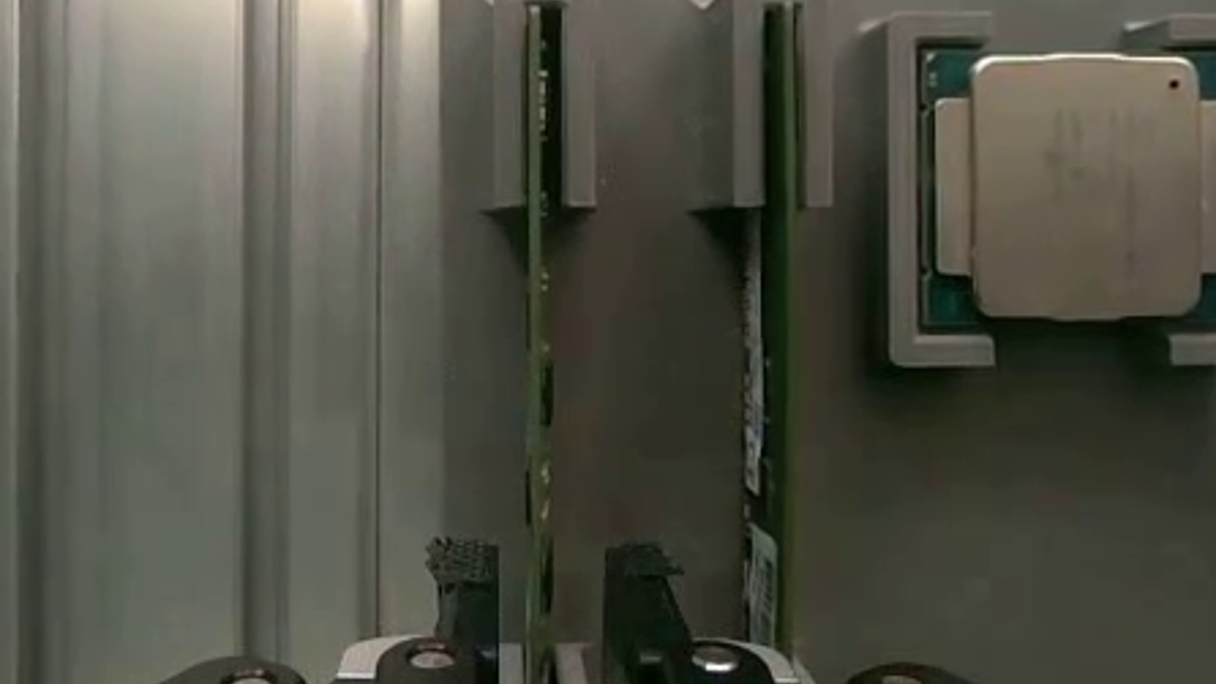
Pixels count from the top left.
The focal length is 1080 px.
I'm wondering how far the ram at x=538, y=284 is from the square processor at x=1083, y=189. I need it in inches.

3.6

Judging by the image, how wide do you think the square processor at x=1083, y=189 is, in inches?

1.5

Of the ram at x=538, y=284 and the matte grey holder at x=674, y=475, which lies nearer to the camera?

ram

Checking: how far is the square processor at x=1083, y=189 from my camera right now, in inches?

6.8

